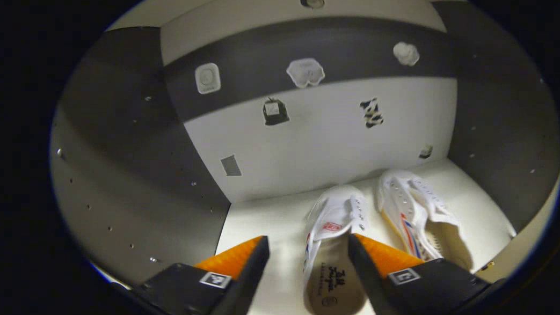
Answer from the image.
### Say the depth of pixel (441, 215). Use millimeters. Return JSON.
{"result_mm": 110}

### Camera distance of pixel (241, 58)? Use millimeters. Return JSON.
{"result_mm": 183}

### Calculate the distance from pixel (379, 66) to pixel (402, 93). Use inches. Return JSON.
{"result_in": 2.3}

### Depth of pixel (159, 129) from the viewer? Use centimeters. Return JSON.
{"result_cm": 18.5}

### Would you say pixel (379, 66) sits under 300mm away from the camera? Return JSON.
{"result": true}

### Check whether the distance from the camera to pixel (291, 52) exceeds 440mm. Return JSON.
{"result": false}

